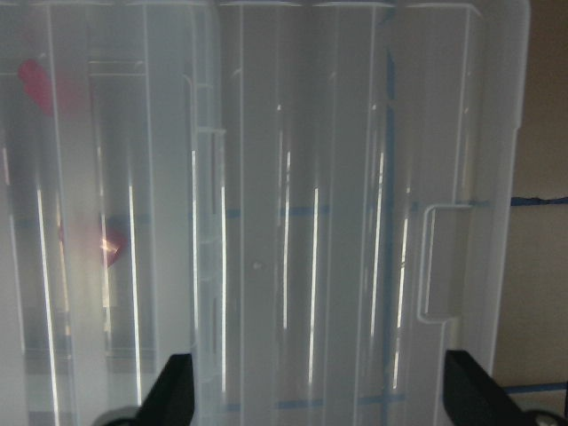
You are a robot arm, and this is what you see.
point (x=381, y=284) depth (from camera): 48.7 cm
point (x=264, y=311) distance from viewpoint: 48.5 cm
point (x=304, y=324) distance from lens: 49.1 cm
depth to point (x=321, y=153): 46.0 cm
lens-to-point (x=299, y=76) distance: 44.5 cm
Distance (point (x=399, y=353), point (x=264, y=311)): 17.4 cm
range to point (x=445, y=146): 46.5 cm
